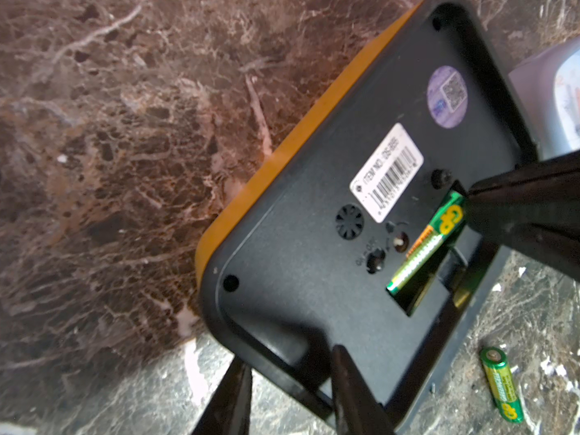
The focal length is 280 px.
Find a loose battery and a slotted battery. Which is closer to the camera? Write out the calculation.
Loose battery: pixel (501, 385), depth: about 17.5 cm
Slotted battery: pixel (427, 244), depth: about 10.8 cm
Compare the depths: 10.8 < 17.5
Answer: slotted battery
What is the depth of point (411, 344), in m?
0.11
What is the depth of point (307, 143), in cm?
8.4
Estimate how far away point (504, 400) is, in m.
0.18
